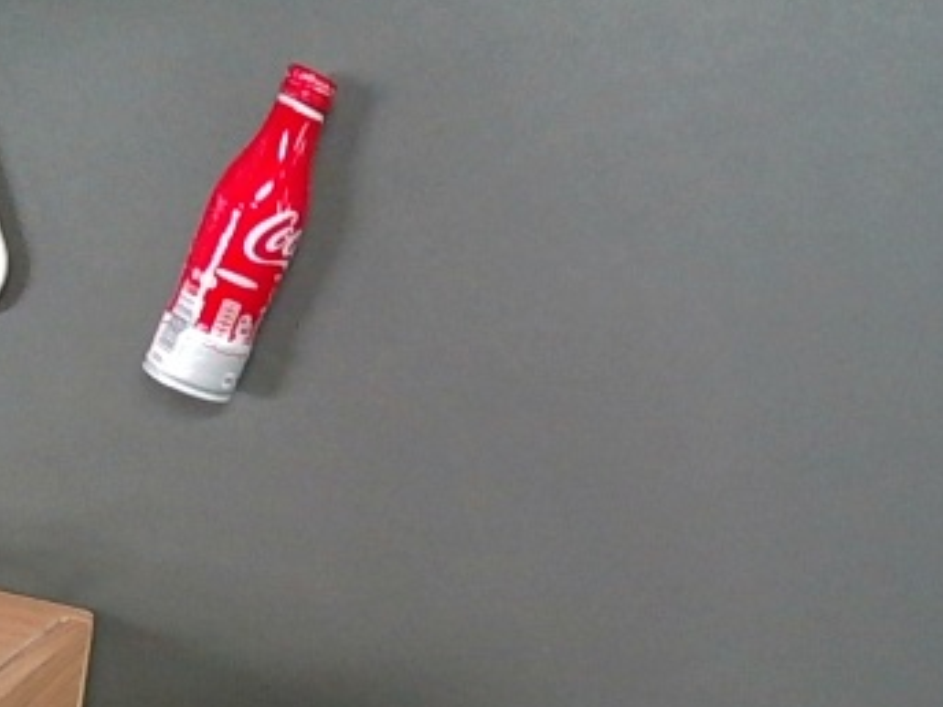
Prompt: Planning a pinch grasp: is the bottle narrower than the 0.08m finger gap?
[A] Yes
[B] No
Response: [A] Yes

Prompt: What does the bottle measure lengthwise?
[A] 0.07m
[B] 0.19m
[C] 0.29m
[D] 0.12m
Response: [B] 0.19m

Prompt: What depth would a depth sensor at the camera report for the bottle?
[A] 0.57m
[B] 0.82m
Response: [A] 0.57m

